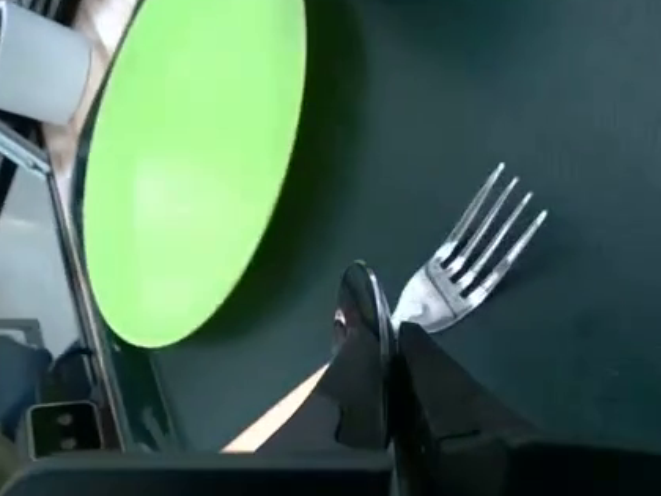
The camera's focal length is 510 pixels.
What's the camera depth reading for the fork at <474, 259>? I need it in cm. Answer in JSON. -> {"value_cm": 17.1}
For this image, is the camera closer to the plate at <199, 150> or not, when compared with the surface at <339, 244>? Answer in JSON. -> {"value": false}
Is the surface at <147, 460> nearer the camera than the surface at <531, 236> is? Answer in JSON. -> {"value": true}
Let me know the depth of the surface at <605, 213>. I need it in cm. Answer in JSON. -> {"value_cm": 14.5}
